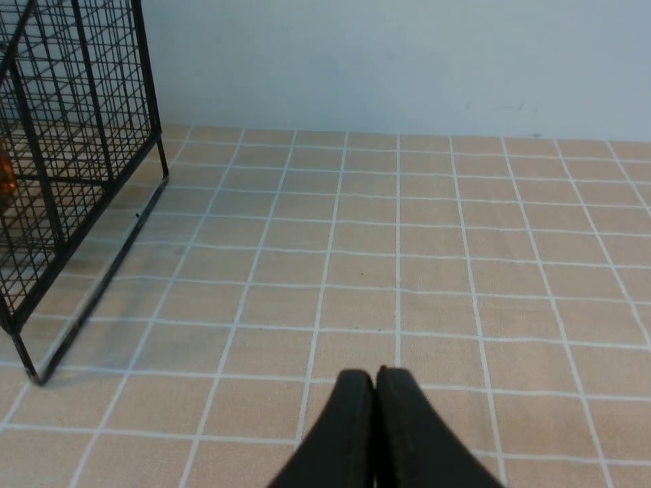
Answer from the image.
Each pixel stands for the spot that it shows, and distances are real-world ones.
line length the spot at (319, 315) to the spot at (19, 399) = 17 cm
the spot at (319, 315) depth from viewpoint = 38 cm
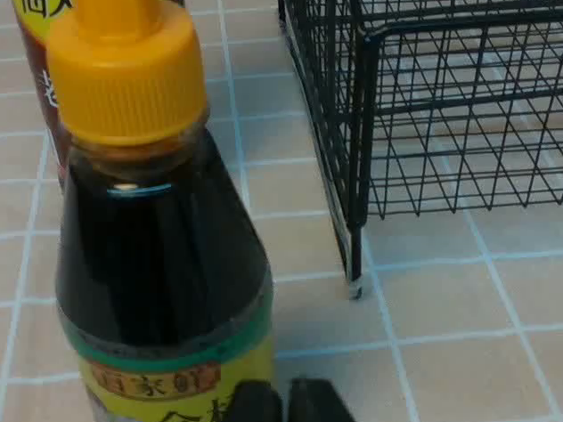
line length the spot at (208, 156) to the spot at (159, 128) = 2 cm
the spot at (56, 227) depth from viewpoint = 36 cm
